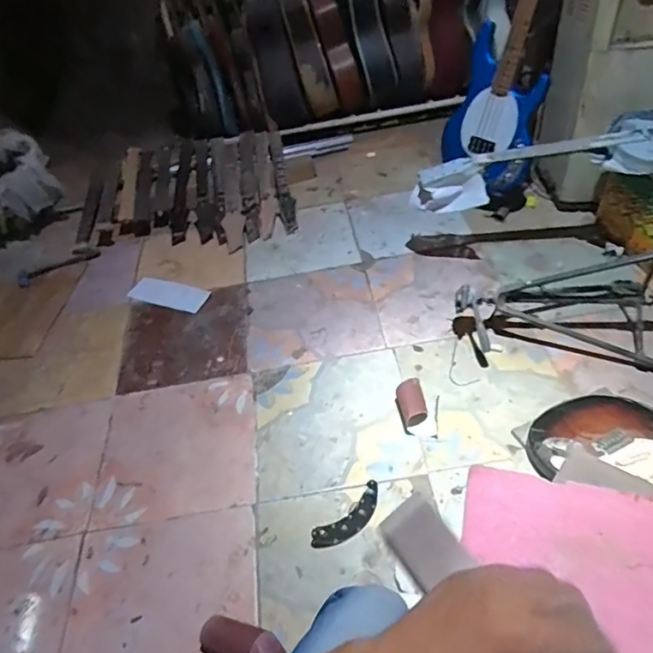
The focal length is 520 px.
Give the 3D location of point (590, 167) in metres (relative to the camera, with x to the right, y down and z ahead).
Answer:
(0.837, -0.505, 1.638)

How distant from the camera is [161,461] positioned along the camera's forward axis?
1289 millimetres

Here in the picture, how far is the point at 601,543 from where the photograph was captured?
25.23 inches

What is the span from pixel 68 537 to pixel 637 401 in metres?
1.349

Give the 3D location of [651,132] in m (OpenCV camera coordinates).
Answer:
(0.866, -0.517, 1.373)

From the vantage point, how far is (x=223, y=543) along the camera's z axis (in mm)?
1122

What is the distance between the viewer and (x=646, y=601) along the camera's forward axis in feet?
1.942

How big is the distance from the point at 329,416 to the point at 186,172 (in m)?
1.277

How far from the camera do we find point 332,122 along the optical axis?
88.44 inches

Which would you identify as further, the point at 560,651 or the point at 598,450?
the point at 598,450

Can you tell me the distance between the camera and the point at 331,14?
2.020 m

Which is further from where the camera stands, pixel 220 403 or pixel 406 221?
pixel 406 221

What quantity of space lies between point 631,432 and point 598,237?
770 millimetres

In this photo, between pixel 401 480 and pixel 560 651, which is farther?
pixel 401 480

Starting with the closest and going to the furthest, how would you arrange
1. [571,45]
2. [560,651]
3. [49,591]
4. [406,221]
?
[560,651] < [49,591] < [571,45] < [406,221]

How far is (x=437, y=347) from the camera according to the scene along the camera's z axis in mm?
1428

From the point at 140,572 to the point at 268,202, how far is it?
1.306m

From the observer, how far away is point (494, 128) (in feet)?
5.397

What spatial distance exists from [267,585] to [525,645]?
0.885 meters

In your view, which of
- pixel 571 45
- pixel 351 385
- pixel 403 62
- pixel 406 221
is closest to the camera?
pixel 351 385

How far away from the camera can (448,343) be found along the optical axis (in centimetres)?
143.1

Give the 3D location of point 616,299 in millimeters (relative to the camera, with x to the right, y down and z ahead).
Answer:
(811, -75, 1442)

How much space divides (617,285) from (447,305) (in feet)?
1.542
